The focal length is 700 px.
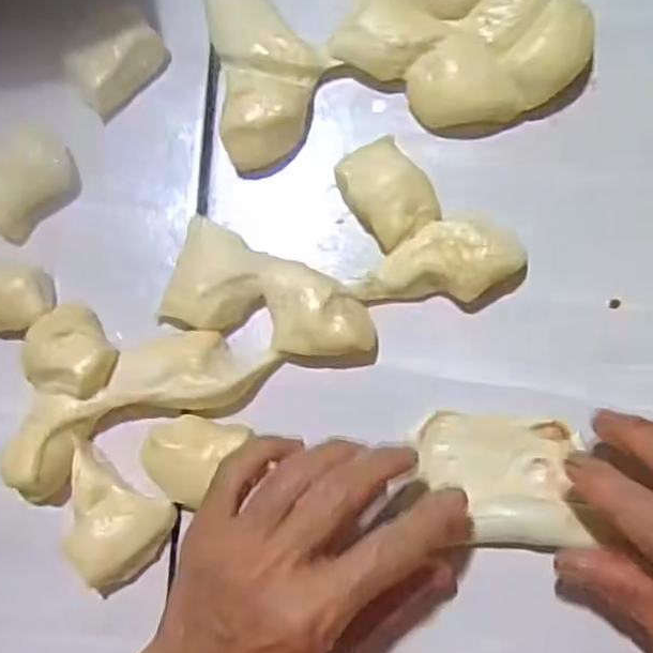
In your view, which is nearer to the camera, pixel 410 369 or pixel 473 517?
pixel 473 517

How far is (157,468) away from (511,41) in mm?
269

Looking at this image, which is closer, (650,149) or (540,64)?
(540,64)

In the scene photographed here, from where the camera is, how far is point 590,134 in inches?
19.10

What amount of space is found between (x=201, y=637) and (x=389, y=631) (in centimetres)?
8.4

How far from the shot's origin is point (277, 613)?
0.257 m

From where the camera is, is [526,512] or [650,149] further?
[650,149]

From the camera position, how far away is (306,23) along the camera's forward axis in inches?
16.12

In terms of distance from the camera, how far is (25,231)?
14.69 inches

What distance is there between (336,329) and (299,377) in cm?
20.1

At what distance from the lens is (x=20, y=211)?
1.208ft

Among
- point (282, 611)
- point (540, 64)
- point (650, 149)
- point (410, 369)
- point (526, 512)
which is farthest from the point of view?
point (410, 369)

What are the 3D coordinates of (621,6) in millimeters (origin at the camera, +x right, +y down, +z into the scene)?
(189, -204, 466)

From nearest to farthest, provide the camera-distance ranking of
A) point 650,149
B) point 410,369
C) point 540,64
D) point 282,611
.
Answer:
point 282,611
point 540,64
point 650,149
point 410,369

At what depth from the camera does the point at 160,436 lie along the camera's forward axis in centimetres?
33.0

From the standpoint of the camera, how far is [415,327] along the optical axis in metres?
0.530

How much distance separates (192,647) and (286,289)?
164 mm

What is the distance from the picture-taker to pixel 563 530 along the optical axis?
309mm

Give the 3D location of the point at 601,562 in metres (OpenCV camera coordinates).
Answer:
(0.115, 0.099, 0.290)

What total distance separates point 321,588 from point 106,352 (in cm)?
15.7

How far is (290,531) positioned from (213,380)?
0.306ft

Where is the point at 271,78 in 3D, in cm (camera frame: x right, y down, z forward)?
(-2.7, -12.1, 35.3)

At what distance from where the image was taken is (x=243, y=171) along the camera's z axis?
366 mm
